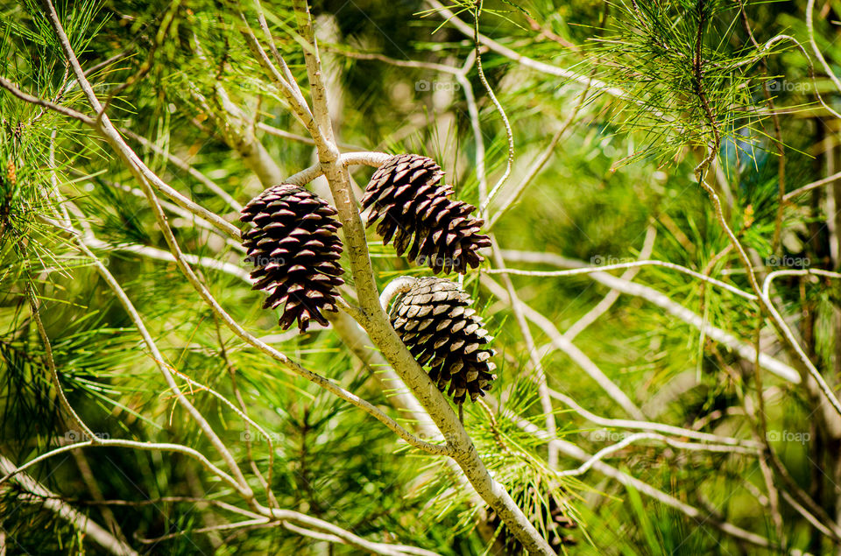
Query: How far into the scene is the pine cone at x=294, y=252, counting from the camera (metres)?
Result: approx. 0.342 metres
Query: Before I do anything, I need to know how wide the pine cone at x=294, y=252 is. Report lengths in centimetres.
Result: approx. 5.1 centimetres
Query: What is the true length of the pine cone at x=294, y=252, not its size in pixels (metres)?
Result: approx. 0.080 metres
